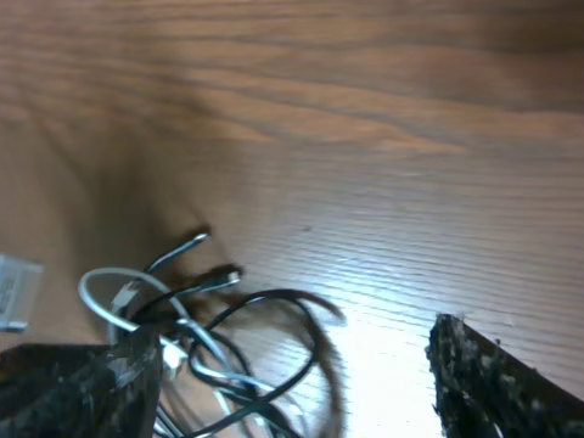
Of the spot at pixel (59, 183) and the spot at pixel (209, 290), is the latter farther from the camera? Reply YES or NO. NO
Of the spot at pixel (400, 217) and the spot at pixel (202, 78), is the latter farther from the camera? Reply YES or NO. YES
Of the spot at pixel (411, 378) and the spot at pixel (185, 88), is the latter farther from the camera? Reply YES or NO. YES
